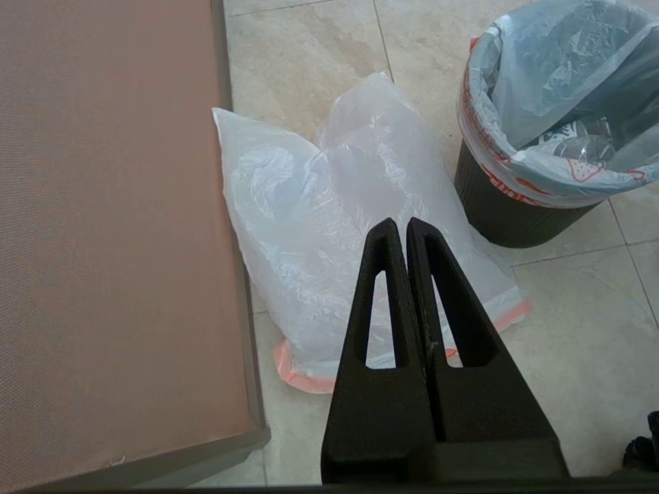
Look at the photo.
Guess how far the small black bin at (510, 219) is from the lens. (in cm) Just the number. 57.6
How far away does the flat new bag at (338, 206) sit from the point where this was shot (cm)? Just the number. 63.2
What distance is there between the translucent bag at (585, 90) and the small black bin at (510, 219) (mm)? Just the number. 179
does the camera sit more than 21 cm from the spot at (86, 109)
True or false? True.
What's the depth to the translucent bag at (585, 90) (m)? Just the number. 0.515
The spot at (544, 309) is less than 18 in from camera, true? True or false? False.
